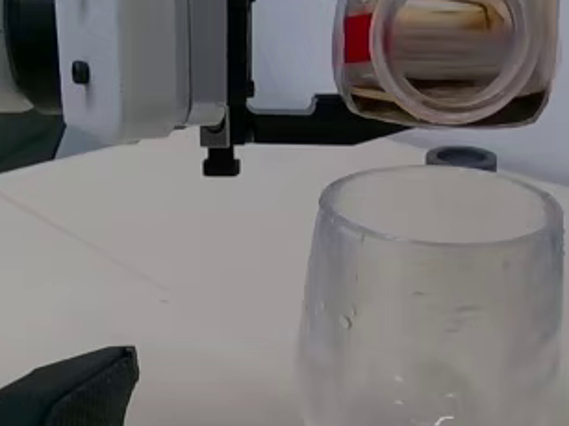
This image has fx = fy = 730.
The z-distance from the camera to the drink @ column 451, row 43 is 0.177 m.
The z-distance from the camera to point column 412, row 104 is 0.186 m.
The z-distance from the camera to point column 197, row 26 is 0.199 m.
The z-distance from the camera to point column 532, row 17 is 0.173 m.
